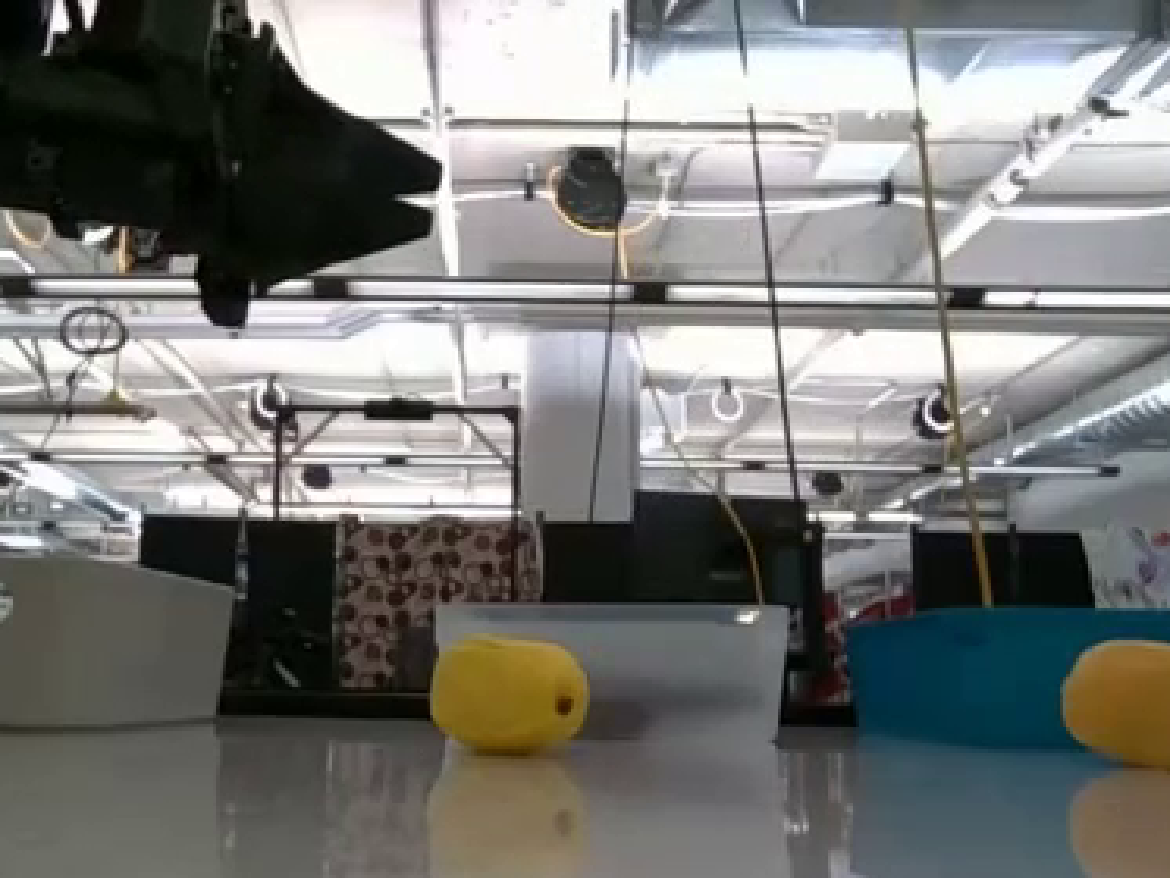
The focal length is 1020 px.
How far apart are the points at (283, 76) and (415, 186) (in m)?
0.059
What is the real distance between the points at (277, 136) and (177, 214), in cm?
4.8
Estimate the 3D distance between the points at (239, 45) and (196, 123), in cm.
5.0
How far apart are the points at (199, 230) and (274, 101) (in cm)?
9.6
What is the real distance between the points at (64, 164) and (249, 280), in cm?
11.9
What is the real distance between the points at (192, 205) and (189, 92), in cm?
11.1
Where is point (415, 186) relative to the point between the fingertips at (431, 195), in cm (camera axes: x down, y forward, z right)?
0.4, -2.0, -0.5
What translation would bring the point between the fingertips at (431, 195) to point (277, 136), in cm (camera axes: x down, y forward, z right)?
-0.8, -3.7, -5.4
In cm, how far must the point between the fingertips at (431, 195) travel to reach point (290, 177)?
6.8
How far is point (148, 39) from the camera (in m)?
0.301
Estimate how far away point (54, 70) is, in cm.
36.6
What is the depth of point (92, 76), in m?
0.368
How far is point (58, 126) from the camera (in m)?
0.363
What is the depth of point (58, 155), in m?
0.364
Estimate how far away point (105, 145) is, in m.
0.366
